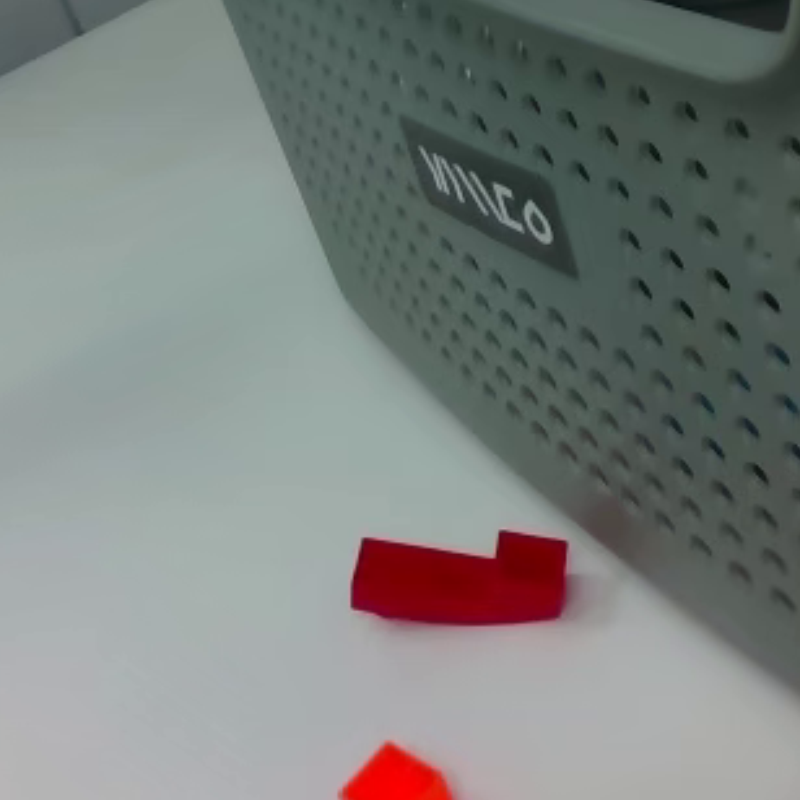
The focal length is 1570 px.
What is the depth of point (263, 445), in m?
0.433
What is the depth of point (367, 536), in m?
0.390
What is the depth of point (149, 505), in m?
0.428
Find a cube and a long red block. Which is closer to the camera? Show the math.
Cube: at (398, 798), depth ~ 31.0 cm
Long red block: at (458, 580), depth ~ 35.5 cm
Comparison: 31.0 < 35.5
Answer: cube
